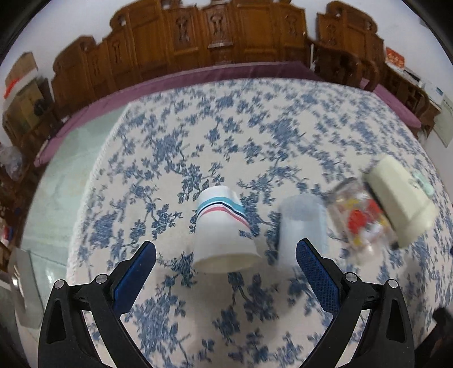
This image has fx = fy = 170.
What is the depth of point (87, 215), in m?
0.255
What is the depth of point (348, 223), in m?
0.174
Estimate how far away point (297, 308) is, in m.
0.160
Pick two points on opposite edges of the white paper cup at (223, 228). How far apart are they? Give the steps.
Actual span ≈ 5.7 cm
Edge pixels: (195, 238), (247, 221)
Apparent span = √((247 − 195)² + (238 − 221)²) = 55 px
